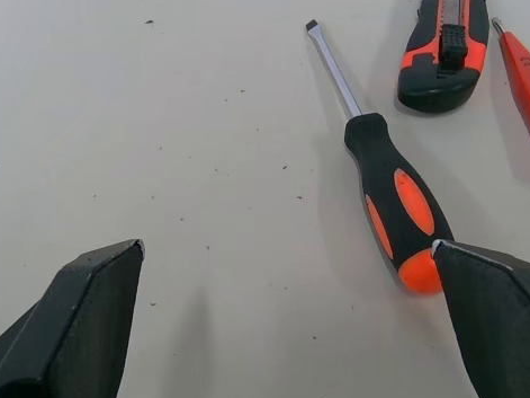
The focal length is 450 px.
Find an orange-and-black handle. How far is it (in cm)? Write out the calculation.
Position in the image: (442, 62)
Edges: (417, 27), (486, 47)
Size in the image = sqrt((486 - 417)**2 + (47 - 27)**2) = 72 px
Actual size ~ 3.4 cm
Depth = focal length * actual size / size in the image = 450 * 3.4 / 72 = 21.2 cm
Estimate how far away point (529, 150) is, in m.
0.181
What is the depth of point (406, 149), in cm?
18.8
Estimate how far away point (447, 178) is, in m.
0.177
